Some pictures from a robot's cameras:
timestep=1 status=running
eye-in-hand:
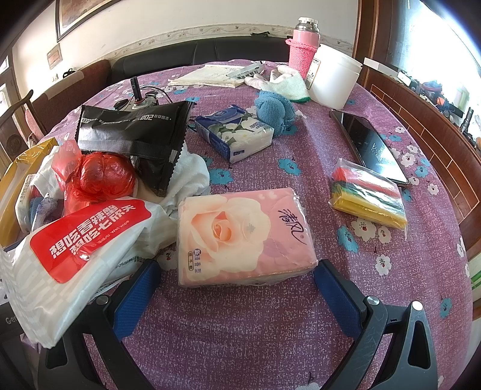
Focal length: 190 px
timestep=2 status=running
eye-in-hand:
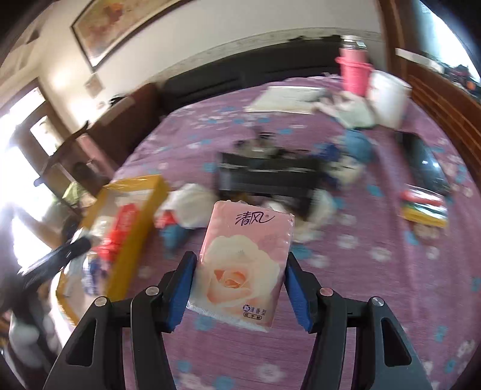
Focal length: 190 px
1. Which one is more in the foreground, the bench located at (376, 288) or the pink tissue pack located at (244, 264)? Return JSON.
{"result": "pink tissue pack"}
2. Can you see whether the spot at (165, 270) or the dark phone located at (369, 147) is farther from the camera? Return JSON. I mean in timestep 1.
{"result": "dark phone located at (369, 147)"}
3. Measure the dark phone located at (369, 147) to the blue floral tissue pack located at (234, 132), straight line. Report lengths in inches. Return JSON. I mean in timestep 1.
{"result_in": 7.0}
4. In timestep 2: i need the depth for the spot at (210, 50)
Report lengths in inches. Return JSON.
{"result_in": 47.2}
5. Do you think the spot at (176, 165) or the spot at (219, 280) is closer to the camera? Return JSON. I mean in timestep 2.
{"result": "spot at (219, 280)"}
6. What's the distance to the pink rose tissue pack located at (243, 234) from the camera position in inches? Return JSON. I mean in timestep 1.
{"result_in": 3.9}
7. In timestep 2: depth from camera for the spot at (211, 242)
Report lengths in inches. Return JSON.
{"result_in": 4.4}
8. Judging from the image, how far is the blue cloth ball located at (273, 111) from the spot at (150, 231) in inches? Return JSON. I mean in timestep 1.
{"result_in": 6.4}
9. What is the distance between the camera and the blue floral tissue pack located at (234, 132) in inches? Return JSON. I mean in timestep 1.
{"result_in": 6.3}
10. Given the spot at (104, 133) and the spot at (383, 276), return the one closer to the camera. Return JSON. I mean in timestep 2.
{"result": "spot at (383, 276)"}
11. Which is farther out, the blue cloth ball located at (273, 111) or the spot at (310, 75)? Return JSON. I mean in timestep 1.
{"result": "spot at (310, 75)"}
